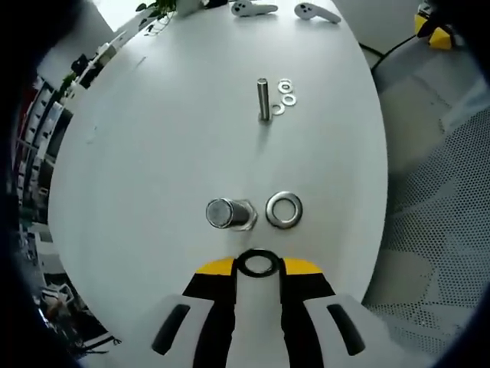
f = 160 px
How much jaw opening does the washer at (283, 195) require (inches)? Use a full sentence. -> A gripper closing on the washer at (283, 195) needs an opening of about 1.4 in.
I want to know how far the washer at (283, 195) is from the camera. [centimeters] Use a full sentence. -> From the lens, the washer at (283, 195) is about 16.1 cm away.
